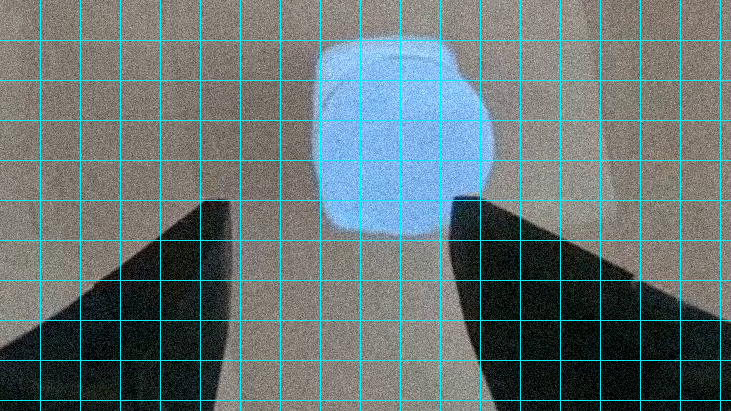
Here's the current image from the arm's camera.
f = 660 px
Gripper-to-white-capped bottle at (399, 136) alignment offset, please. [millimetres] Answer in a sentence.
The move is 13 mm right and 2 mm up.

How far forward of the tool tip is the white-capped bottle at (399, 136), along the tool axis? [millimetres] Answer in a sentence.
The white-capped bottle at (399, 136) is 37 mm ahead.

